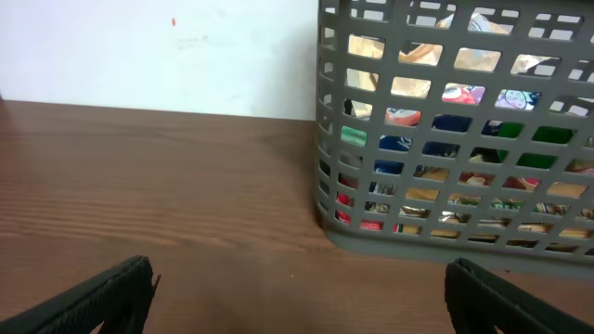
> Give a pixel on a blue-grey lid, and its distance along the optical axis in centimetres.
blue-grey lid not visible
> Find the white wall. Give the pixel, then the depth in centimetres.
x=167, y=56, 55.7 centimeters
